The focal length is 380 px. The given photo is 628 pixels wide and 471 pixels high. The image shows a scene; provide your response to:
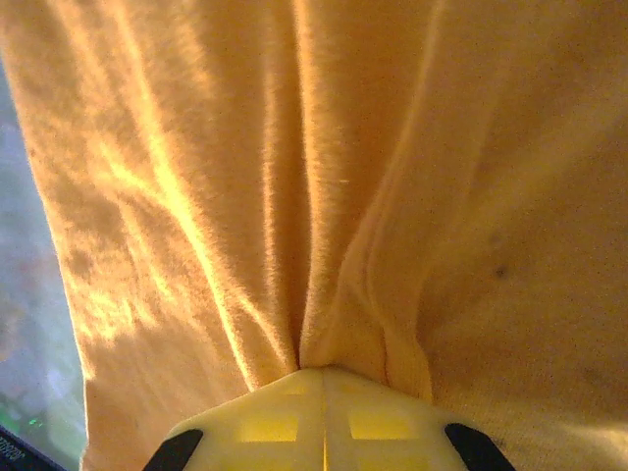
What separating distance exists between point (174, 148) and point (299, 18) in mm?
39

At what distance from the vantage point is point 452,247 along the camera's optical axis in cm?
7.1

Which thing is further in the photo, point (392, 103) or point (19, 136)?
point (19, 136)

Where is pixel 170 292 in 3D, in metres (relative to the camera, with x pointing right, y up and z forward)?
(-0.040, -0.016, 0.105)

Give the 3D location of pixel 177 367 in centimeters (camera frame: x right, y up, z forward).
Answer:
(-4.4, -4.1, 11.9)

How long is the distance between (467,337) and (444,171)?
0.110ft

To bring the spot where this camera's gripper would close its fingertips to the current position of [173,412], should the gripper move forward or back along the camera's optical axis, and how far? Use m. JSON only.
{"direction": "forward", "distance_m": 0.037}

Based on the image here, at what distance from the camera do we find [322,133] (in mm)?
71

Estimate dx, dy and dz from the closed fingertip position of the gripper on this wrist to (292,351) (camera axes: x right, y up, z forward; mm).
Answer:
(-7, 9, -2)

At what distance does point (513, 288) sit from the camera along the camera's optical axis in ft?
0.23

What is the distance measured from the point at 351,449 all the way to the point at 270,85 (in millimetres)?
65

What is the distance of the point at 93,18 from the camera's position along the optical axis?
0.09m

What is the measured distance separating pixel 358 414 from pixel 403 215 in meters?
0.04

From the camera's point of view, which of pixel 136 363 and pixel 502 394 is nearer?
pixel 502 394

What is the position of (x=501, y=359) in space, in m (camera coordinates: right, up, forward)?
(0.036, -0.024, 0.074)

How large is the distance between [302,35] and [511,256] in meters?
0.05

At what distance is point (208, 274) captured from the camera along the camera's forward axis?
0.10 meters

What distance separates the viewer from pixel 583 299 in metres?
0.07

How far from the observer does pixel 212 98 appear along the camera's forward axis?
0.08m

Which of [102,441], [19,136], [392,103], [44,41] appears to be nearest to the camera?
[392,103]

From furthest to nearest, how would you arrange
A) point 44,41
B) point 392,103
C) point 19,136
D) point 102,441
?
point 102,441 → point 19,136 → point 44,41 → point 392,103

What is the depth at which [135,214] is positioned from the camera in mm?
103

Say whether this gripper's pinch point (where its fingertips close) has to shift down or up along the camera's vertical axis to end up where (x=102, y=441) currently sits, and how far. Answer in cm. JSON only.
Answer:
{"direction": "down", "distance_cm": 4.8}

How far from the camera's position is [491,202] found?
0.216 feet

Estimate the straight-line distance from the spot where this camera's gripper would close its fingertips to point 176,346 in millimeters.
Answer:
49

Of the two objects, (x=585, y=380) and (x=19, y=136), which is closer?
(x=585, y=380)

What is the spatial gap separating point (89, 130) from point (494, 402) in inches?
4.55
